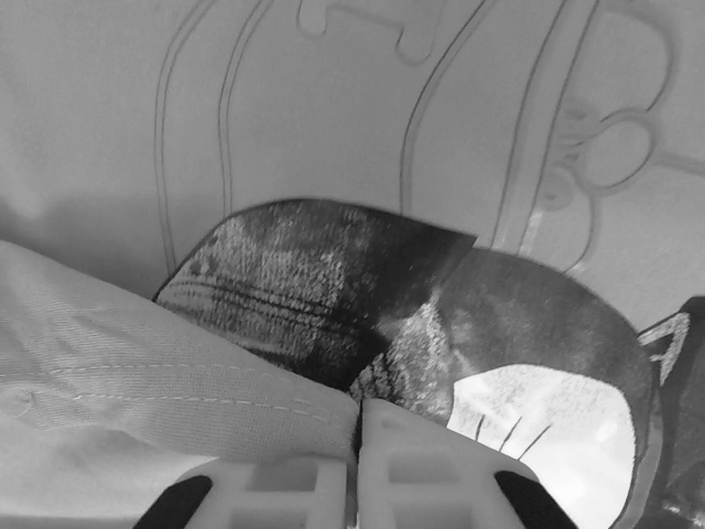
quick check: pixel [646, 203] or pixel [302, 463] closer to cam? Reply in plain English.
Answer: Pixel [302, 463] is closer to the camera.
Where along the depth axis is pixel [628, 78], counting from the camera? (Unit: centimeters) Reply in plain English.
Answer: Depth: 8.5 centimeters.
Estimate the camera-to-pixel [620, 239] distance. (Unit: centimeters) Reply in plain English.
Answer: I'd estimate 9.8 centimeters.
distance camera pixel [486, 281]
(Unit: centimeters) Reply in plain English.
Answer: 10.5 centimeters from the camera.
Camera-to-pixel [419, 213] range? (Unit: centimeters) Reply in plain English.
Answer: The camera is 10.1 centimeters from pixel [419, 213].
